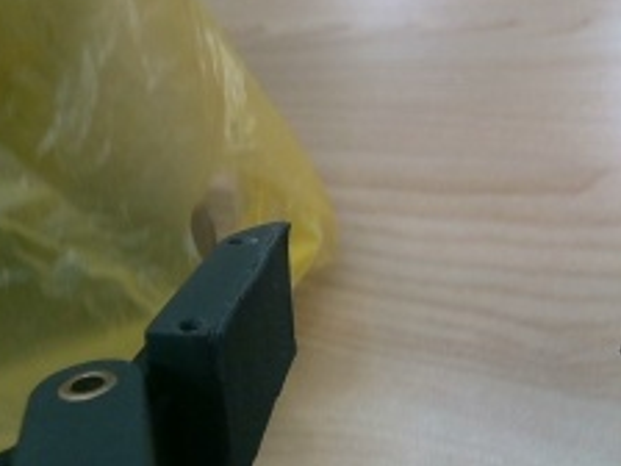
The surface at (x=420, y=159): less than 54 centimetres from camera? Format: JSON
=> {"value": true}
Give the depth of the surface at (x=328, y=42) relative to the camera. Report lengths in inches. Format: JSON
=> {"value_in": 12.0}
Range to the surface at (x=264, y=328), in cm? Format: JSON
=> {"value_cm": 9.1}
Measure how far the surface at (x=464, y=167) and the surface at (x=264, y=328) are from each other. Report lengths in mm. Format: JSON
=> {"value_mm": 144}
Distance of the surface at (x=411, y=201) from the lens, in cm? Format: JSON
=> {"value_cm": 21.2}
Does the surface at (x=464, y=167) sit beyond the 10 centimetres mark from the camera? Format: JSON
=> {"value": true}
